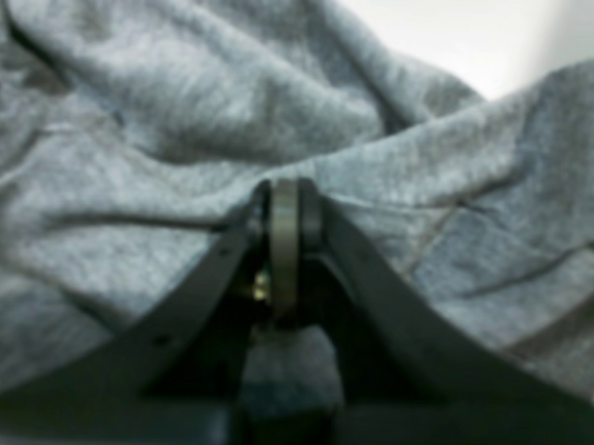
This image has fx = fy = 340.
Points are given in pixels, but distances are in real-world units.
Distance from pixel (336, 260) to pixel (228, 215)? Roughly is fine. They're about 5 centimetres apart.
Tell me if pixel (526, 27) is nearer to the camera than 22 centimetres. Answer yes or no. Yes.
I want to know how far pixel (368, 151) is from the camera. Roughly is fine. Close to 11 centimetres.
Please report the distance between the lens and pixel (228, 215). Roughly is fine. That's 12 centimetres.
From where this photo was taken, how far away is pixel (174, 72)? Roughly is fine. Close to 12 centimetres.
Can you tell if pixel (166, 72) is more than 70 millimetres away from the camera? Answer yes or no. Yes.
